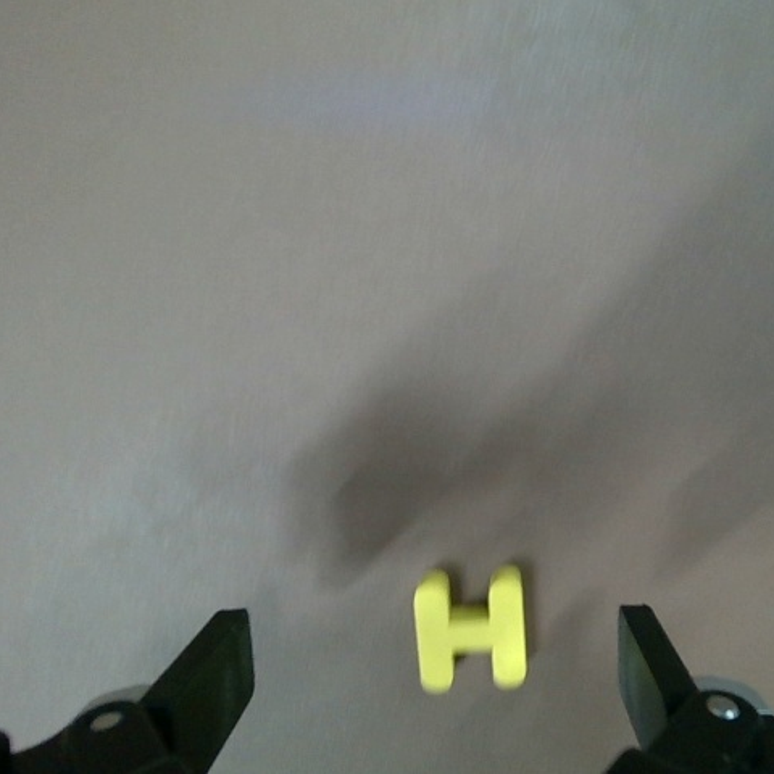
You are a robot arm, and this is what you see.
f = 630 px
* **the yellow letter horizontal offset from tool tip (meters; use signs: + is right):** 0.004
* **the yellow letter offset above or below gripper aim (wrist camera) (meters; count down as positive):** 0.007
